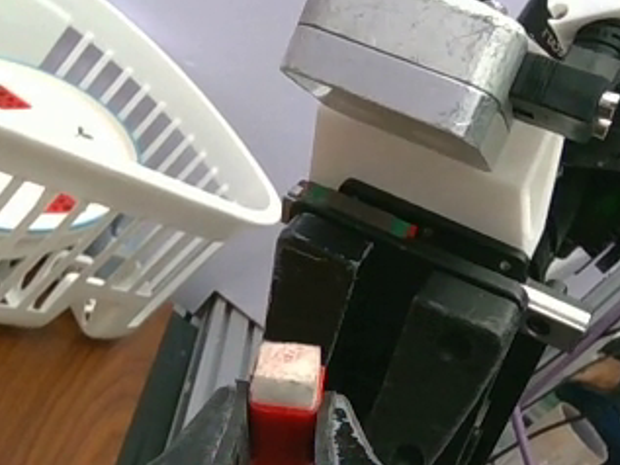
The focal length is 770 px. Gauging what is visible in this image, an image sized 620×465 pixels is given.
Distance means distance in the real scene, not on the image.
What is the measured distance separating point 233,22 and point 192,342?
288mm

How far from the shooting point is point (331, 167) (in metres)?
0.19

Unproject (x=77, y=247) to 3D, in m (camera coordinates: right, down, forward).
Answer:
(-0.141, 0.009, 0.466)

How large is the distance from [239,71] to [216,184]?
5.02 inches

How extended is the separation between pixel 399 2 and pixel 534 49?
2.6cm

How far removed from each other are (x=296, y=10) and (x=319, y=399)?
58.9 centimetres

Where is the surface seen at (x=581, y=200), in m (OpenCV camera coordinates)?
(0.097, -0.011, 0.272)

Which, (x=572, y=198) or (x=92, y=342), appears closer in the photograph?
(x=572, y=198)

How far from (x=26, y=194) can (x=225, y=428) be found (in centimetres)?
37.8

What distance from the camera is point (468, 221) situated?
17.9 cm

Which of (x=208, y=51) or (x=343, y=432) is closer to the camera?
(x=343, y=432)

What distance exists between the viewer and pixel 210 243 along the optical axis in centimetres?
52.7

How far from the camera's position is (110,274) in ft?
1.77

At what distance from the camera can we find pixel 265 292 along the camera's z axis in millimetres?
777

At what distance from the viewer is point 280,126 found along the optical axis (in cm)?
71.5

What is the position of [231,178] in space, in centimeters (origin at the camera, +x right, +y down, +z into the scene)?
(-6.3, -4.3, 62.3)

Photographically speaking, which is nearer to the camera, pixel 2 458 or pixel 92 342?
pixel 2 458

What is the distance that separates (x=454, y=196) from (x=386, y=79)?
0.150ft

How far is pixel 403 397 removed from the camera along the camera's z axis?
0.17 m

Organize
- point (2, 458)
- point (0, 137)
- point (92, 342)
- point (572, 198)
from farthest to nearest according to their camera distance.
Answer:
point (92, 342) → point (2, 458) → point (0, 137) → point (572, 198)

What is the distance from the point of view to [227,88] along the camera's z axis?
70.5 centimetres

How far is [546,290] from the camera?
17.9 cm

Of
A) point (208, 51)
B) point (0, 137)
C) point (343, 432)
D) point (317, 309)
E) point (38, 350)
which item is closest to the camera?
point (343, 432)
